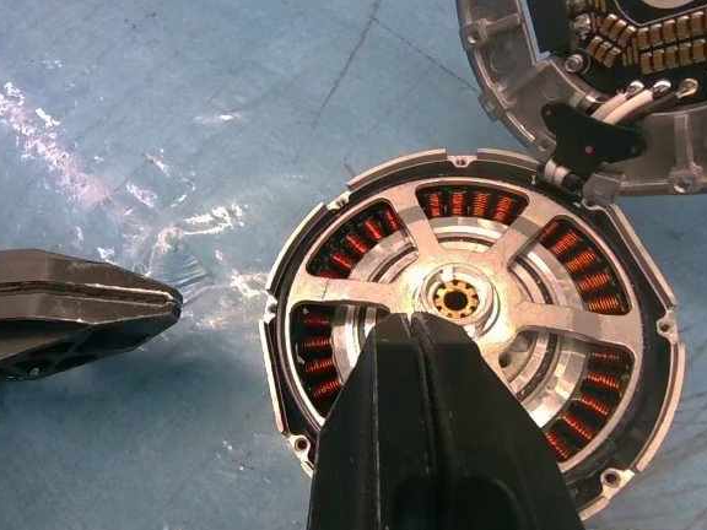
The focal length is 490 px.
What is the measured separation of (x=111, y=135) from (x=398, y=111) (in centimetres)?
12.4

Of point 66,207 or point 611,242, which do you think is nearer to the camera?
point 611,242

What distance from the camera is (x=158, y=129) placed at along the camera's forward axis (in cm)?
20.6

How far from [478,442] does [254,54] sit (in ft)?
0.659

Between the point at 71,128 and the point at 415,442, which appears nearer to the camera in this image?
the point at 415,442

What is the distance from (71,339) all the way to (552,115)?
129mm

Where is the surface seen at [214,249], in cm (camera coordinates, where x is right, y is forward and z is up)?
(-5.0, 17.5, 0.5)

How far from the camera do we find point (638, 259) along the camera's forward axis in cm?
11.2

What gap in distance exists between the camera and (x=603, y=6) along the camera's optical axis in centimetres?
10.3

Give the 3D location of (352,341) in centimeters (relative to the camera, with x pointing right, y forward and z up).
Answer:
(0.0, 11.5, -1.8)

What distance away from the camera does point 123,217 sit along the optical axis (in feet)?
0.619

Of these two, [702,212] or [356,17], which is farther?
[356,17]

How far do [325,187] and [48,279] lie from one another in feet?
0.308

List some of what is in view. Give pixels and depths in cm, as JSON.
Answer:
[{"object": "spoked rotor", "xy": [476, 303], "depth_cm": 11.1}]

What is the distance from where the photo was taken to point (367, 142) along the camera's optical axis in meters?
0.184

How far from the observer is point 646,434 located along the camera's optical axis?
3.90 inches

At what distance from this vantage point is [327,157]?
0.184 m

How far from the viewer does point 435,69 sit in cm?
19.4
